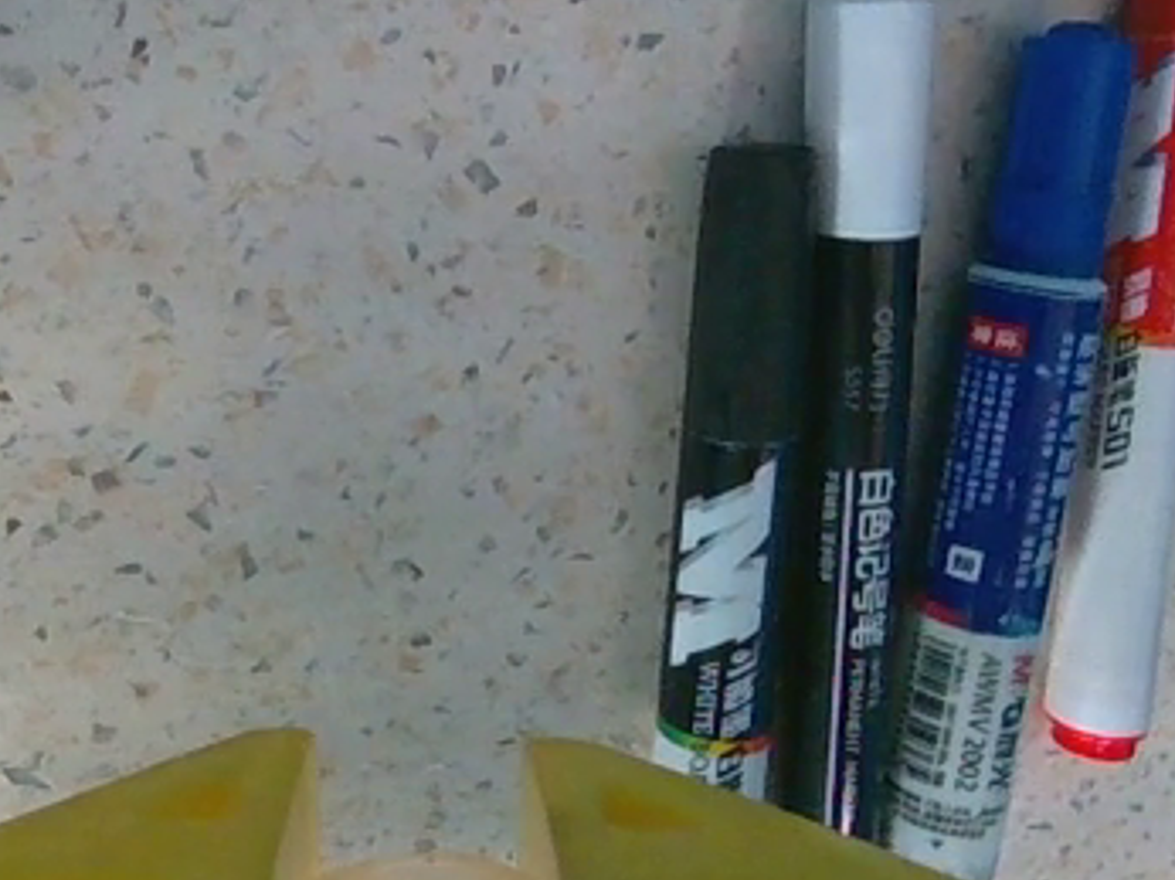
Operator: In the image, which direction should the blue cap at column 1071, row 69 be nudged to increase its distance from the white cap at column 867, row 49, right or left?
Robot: right
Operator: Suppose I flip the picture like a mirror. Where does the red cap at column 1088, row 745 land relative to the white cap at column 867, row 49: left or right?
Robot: left
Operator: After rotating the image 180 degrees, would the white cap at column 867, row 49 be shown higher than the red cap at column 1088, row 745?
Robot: no
